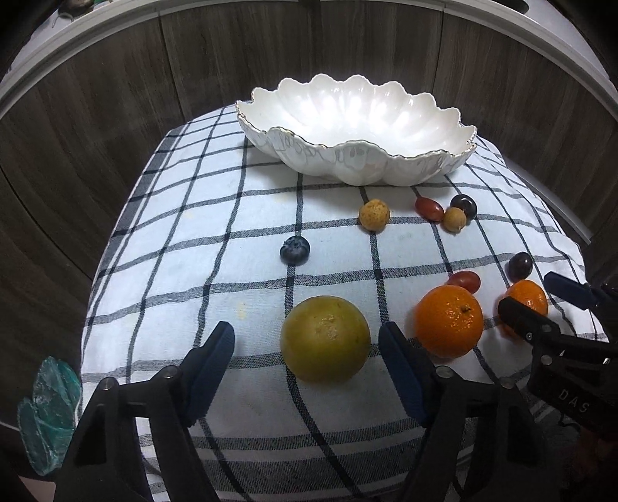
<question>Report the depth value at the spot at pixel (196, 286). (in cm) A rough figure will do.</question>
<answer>16 centimetres</answer>
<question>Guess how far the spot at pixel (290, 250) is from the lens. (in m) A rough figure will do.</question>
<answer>0.17 metres</answer>
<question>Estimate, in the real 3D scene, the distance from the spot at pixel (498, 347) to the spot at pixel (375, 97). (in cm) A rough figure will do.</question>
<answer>38 centimetres</answer>
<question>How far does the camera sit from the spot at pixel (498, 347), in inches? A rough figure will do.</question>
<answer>5 inches</answer>
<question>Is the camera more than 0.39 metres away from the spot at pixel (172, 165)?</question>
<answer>No</answer>
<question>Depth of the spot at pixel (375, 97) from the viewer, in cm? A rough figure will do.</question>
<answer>30 centimetres</answer>
